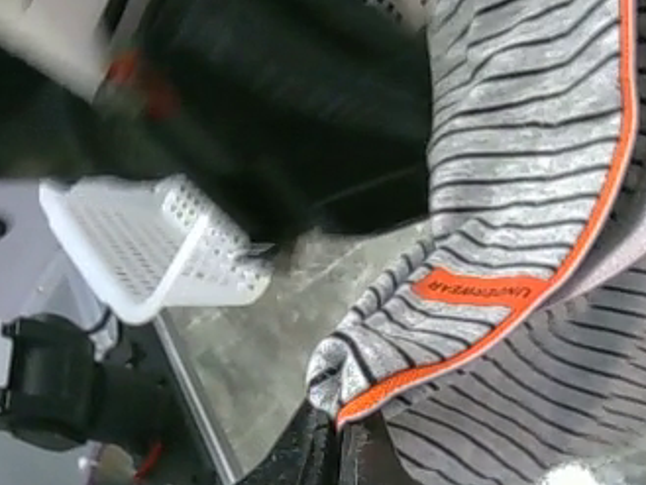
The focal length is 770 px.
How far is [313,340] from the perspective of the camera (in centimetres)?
54.7

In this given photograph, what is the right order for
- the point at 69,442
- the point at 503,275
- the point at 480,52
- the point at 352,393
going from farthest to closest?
1. the point at 69,442
2. the point at 480,52
3. the point at 503,275
4. the point at 352,393

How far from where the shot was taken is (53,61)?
192 millimetres

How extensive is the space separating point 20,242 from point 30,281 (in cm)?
5.3

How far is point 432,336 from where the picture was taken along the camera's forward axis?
13.9cm

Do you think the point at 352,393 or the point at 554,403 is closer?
the point at 352,393

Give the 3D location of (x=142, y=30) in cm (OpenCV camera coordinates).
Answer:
(-4.1, -4.8, 18.4)

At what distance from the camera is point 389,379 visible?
0.430ft

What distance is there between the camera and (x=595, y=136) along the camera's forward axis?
0.15 m

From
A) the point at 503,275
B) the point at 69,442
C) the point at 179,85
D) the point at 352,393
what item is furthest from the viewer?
the point at 69,442

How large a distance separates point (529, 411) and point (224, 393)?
445 mm

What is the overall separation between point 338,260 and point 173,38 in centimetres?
37.7

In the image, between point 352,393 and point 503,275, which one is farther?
point 503,275

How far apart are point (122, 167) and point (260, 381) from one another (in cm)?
35.5

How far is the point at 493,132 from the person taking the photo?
0.17 m

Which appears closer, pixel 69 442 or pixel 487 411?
pixel 487 411

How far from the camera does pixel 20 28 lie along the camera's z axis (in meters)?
0.18

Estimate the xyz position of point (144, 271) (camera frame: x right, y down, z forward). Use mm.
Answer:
(-136, 24, 602)

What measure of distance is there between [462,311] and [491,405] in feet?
0.11

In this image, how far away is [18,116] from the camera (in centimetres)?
22.6

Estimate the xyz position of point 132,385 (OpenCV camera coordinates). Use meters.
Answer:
(-0.148, 0.112, 0.602)

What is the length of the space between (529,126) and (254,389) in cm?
44.5

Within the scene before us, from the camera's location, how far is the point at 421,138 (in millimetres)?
215
